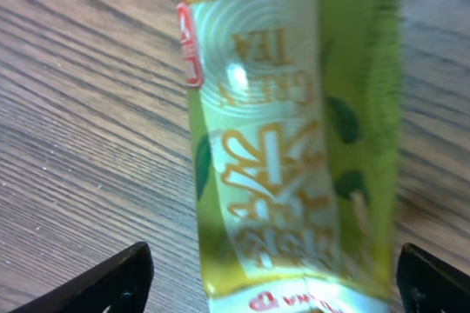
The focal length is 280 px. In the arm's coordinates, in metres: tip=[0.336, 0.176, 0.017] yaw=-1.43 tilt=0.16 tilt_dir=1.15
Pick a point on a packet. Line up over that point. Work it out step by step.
Packet: at (325, 36)
Where the gripper would land: (281, 217)
Offset right in the picture ≈ 0.014 m
Offset up in the picture ≈ 0.070 m
Picture right, in the arm's axes = (cos(yaw), sin(yaw)) = (cos(-1.43), sin(-1.43)) = (0.140, -0.990)
Picture up, in the arm's axes = (-sin(yaw), cos(yaw)) = (0.990, 0.140)
Move = offset right × picture right + offset up × picture up = 0.014 × (0.140, -0.990) + 0.070 × (0.990, 0.140) = (0.071, -0.004) m
New position = tip + move = (0.336, 0.176) + (0.071, -0.004) = (0.407, 0.172) m
Distance to move = √(0.071² + (-0.004)²) = 0.071 m
Lined up to begin with (within 0.02 m)? 0.071 ≥ 0.02, so no
